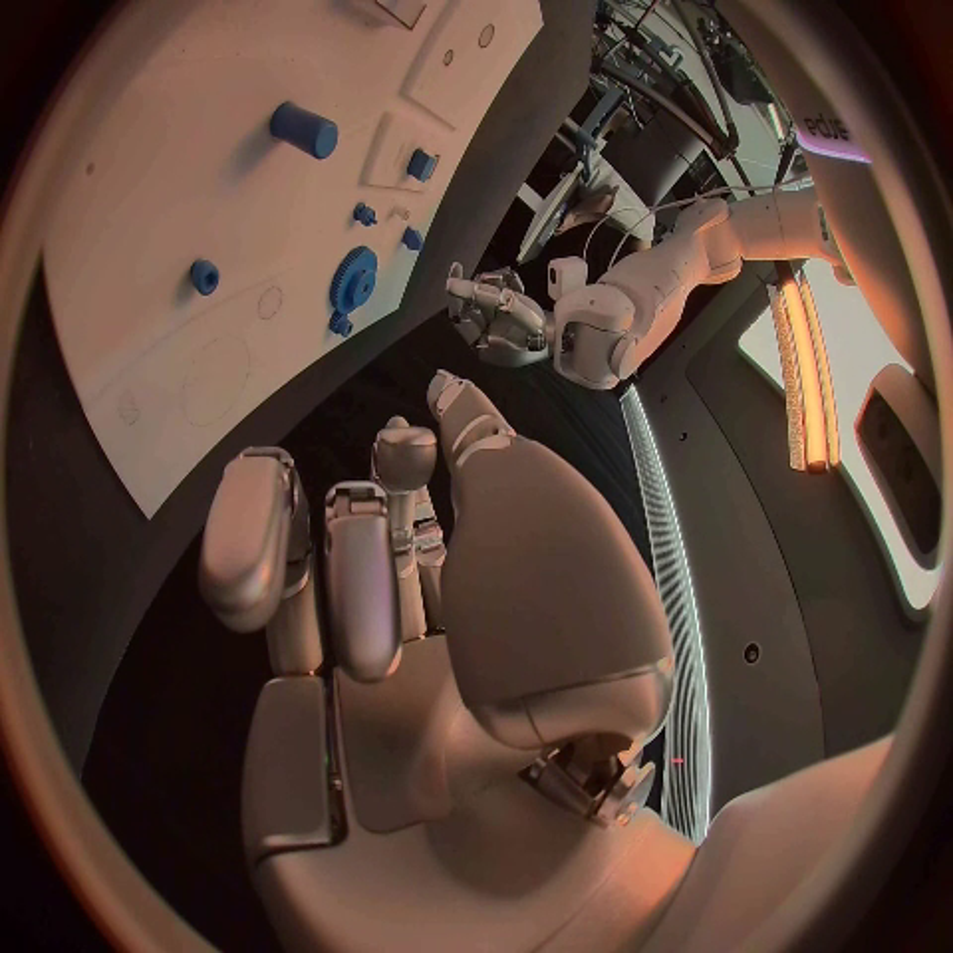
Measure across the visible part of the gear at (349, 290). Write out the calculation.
Real span ≈ 8.0 cm
Endpoints: (329, 331), (369, 251)
Span in the image = √((369 − 329)² + (331 − 251)²) = 89 px
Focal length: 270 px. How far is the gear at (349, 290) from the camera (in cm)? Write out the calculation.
Distance from the camera = focal length × real span ÷ span in the image = 270 × 8.0 ÷ 89 = 24.3 cm
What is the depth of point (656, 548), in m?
1.577
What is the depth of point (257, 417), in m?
0.225
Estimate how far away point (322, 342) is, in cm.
26.1
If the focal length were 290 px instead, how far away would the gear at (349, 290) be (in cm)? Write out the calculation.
Distance from the camera = focal length × real span ÷ span in the image = 290 × 8.0 ÷ 89 = 26.1 cm
